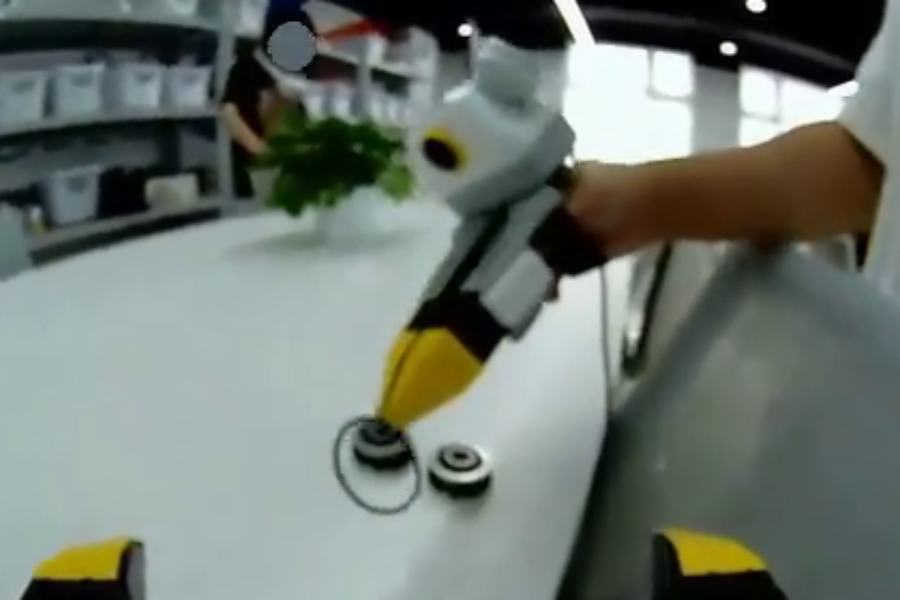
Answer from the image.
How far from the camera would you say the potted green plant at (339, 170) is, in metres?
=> The depth of the potted green plant at (339, 170) is 0.867 meters.
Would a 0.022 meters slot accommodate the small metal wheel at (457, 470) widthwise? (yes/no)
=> no
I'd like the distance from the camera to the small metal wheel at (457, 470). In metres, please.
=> Relative to the camera, the small metal wheel at (457, 470) sits at a depth of 0.275 meters.
